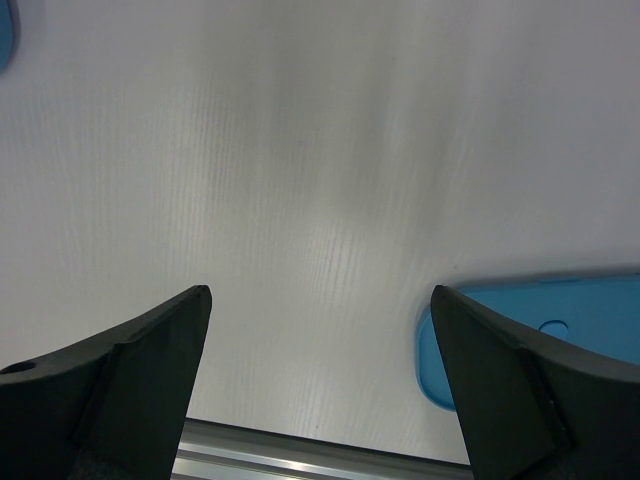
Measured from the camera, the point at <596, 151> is 22.9 centimetres away.
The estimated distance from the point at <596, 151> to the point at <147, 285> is 30.1 centimetres.
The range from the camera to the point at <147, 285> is 27.4 centimetres.
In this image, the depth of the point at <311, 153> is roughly 23.7 centimetres.
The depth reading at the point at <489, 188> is 24.0 centimetres.
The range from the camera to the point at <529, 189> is 23.9 centimetres.
